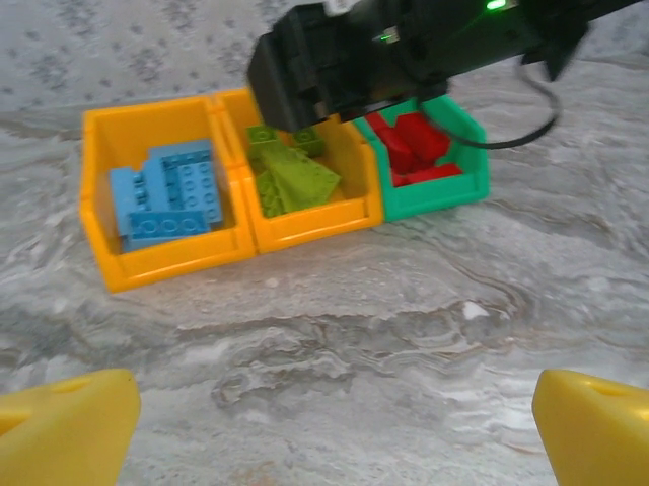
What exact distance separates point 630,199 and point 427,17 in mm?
412

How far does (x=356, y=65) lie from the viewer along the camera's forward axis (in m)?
0.23

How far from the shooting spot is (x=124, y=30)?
49.1 centimetres

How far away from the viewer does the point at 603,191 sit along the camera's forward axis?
463mm

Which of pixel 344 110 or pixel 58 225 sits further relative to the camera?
pixel 58 225

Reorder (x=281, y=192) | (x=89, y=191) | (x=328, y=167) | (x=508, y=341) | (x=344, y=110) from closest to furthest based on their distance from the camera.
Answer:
1. (x=344, y=110)
2. (x=89, y=191)
3. (x=508, y=341)
4. (x=281, y=192)
5. (x=328, y=167)

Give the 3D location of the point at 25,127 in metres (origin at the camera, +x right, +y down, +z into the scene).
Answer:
(-0.373, -0.143, 0.483)

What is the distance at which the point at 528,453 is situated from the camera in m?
0.28

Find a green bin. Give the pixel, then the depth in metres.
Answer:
[446, 189], 0.388 metres

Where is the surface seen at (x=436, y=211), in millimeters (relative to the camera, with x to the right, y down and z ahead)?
(115, -35, 426)

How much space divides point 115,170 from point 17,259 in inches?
4.77

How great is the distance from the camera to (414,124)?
0.45m

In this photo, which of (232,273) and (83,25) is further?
(83,25)

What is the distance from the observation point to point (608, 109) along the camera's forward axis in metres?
0.59

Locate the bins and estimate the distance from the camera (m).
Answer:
(316, 225), 0.353 m

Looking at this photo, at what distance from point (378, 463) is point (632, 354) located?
9.26 inches

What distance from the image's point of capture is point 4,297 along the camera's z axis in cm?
33.2

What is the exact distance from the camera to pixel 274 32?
0.24 m

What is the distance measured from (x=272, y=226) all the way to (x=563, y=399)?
0.28m
